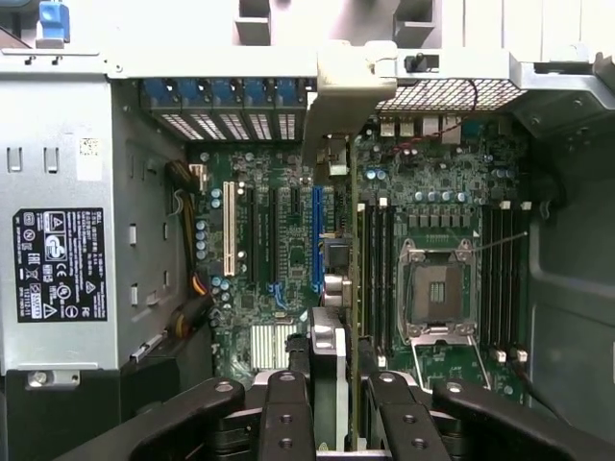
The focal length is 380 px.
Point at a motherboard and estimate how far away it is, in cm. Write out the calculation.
Pixel: (443, 223)
Edges: (197, 259), (526, 259)
Span in pixels = 526 - 197 = 329 px
Actual span: about 31.6 cm
Depth = focal length * actual span / span in pixels = 380 * 31.6 / 329 = 36.5 cm
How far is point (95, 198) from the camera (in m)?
0.210
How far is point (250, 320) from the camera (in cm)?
36.1
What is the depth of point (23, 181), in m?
0.207
